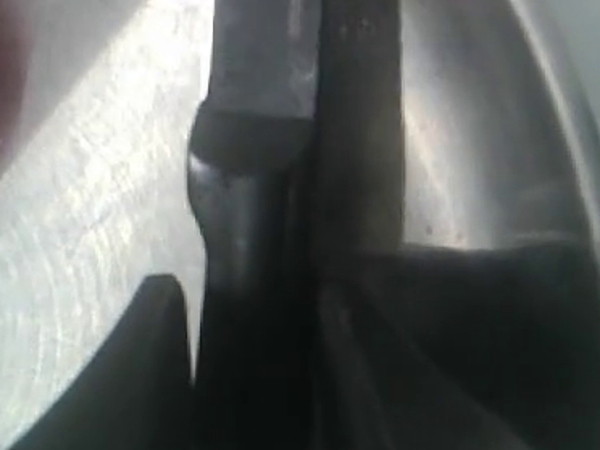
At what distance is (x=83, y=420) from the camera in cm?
8.2

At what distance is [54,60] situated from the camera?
0.464 feet

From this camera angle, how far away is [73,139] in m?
0.141

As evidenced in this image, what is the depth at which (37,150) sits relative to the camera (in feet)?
0.471

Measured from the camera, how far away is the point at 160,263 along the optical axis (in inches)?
5.37

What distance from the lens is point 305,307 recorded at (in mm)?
108

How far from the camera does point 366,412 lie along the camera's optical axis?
83mm

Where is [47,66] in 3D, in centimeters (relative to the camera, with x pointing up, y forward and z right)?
(2.9, 14.2, -4.6)

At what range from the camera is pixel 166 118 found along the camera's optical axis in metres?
0.135

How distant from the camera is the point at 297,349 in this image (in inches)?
4.19
